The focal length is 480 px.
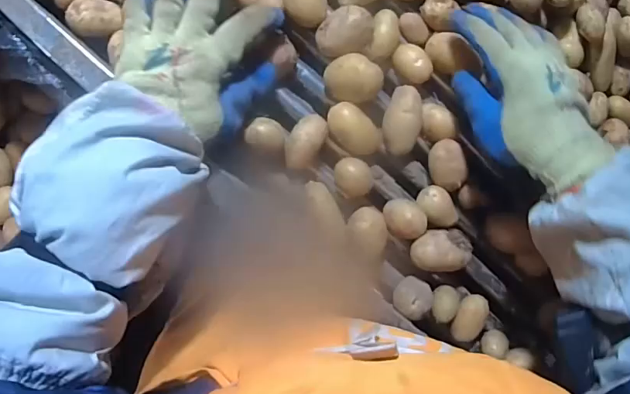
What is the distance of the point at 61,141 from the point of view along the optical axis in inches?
10.95

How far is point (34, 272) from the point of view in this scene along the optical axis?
0.252m

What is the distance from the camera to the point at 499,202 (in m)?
0.459

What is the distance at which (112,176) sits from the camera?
27.1 cm

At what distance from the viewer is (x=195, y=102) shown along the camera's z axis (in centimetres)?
33.5

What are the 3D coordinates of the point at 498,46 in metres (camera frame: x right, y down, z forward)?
(0.153, -0.118, 0.354)

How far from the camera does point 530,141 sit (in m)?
0.334

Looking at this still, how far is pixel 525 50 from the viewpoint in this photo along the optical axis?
1.137ft

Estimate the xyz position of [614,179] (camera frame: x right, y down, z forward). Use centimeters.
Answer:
(21.6, -0.7, 29.2)

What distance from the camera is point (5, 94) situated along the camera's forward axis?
563 mm

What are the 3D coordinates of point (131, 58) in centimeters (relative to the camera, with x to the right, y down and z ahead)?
(-14.3, -10.9, 34.4)

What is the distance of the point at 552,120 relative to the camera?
1.074ft
